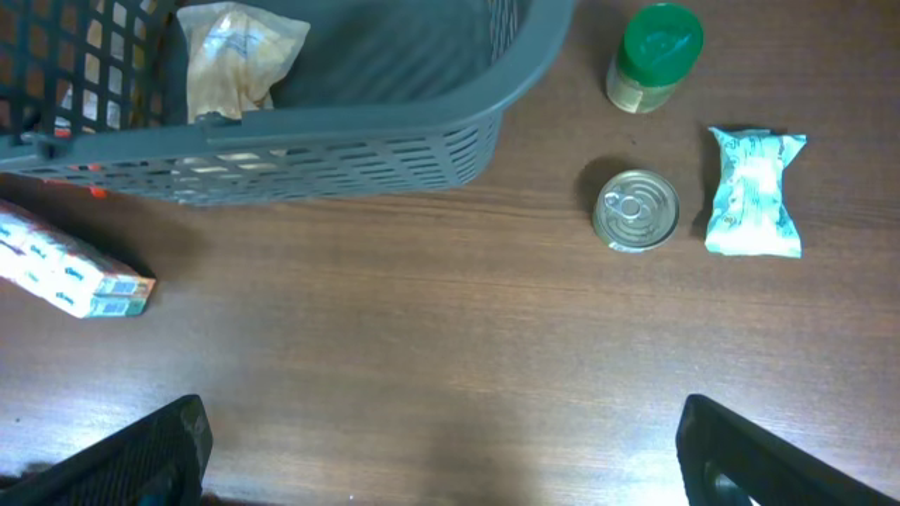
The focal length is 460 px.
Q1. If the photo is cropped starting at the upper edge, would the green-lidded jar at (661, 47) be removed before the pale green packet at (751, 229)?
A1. Yes

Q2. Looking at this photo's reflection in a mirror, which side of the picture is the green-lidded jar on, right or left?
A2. Left

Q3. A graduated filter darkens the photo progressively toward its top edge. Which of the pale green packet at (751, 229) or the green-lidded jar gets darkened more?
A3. The green-lidded jar

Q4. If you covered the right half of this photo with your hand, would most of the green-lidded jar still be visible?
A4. No

